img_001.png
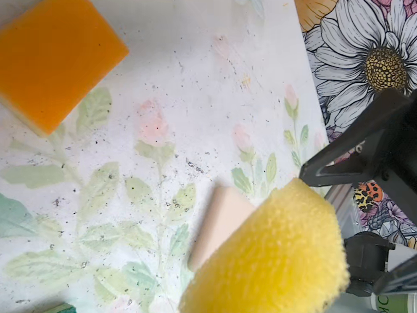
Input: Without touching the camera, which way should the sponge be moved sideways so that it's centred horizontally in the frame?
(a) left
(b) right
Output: b
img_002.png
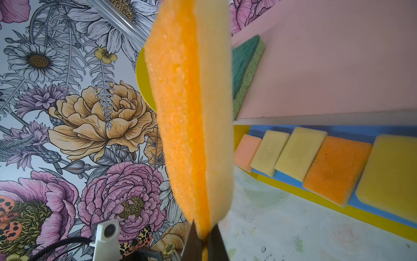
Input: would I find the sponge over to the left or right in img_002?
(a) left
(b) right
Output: b
